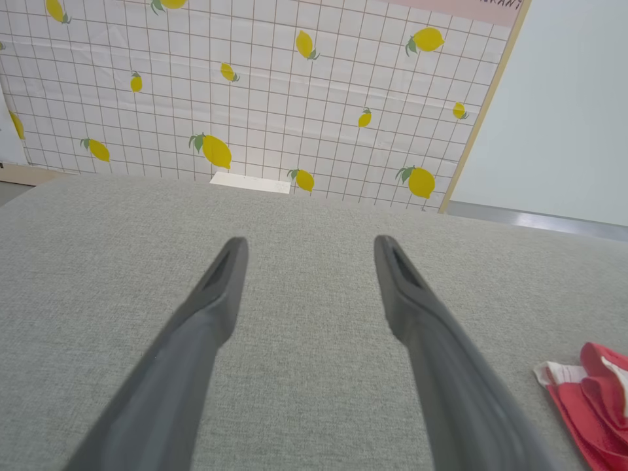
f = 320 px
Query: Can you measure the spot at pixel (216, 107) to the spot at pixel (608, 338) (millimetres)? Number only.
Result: 838
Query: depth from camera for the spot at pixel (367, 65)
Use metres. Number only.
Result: 0.750
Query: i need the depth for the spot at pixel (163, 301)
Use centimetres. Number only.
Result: 22.9
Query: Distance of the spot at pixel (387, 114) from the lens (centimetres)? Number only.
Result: 81.6
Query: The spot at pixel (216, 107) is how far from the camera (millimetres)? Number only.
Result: 799
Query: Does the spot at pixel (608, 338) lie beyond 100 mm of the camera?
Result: Yes.
